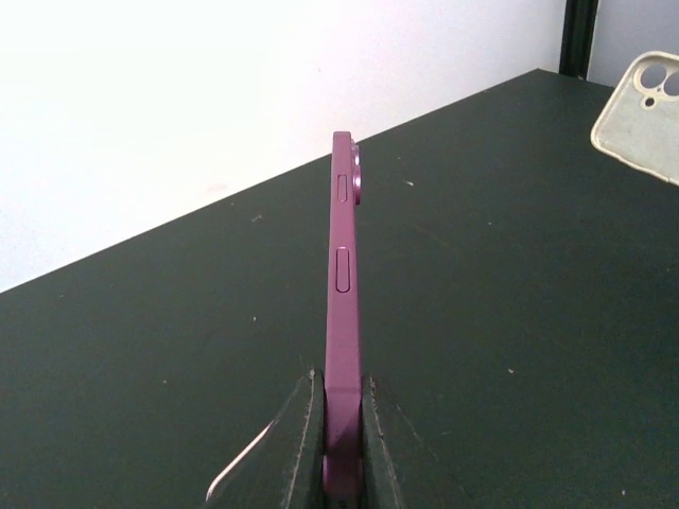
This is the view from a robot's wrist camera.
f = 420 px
The point at (x=484, y=42) is how far from the point at (x=524, y=103)?
1: 10.3 cm
2: 5.3 cm
=> 1
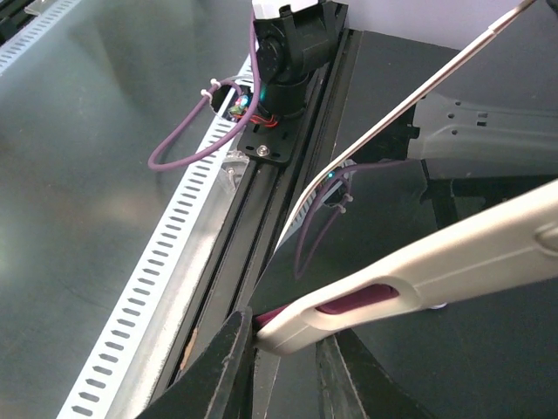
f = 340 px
The point at (x=95, y=334) is how far from the point at (x=327, y=324)?
1: 33.0 cm
2: 67.7 cm
3: 138.6 cm
=> 1
